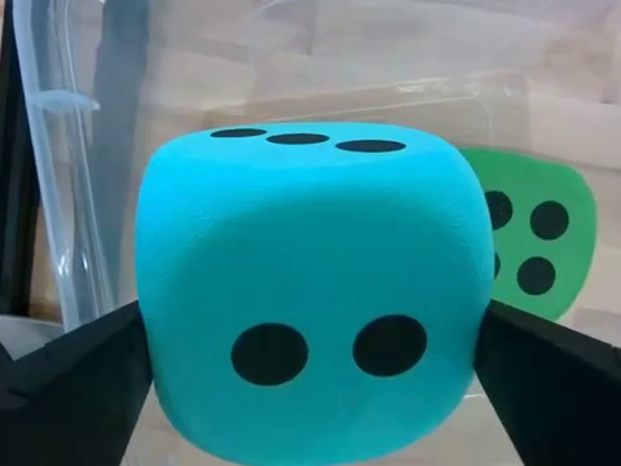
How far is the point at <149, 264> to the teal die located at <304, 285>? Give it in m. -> ~0.030 m
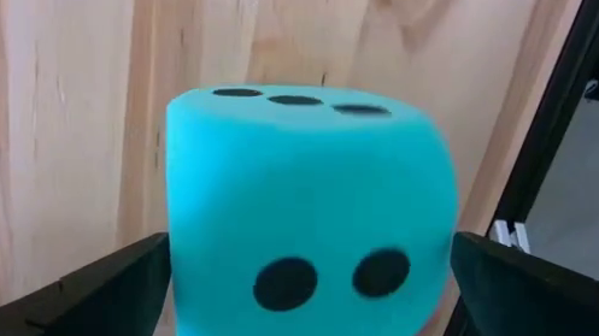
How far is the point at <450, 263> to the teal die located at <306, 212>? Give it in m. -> ~0.050 m
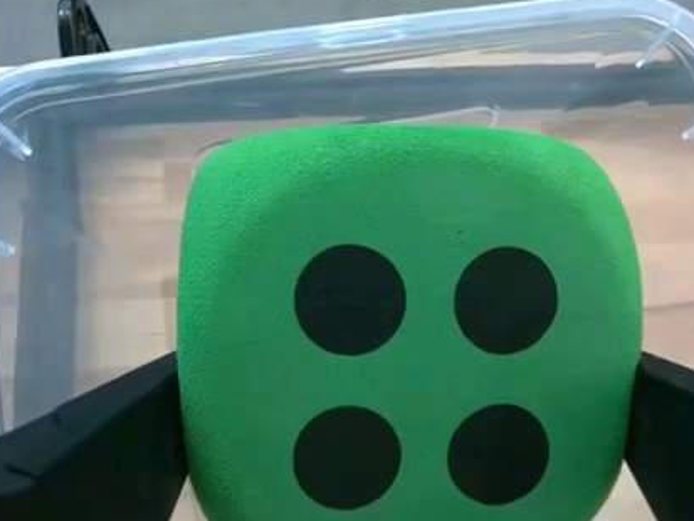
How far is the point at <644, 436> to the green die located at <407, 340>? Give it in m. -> ~0.045 m
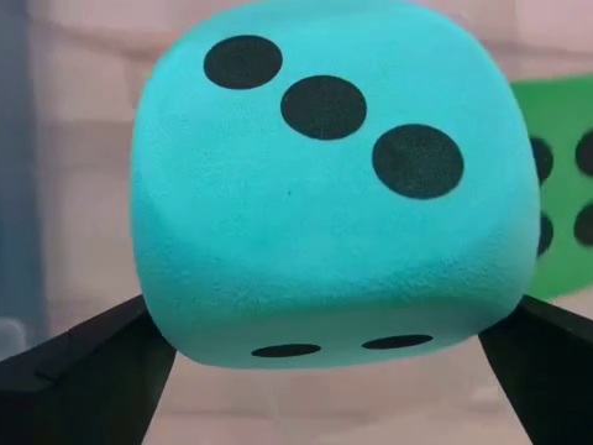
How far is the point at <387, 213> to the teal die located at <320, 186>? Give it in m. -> ~0.013 m
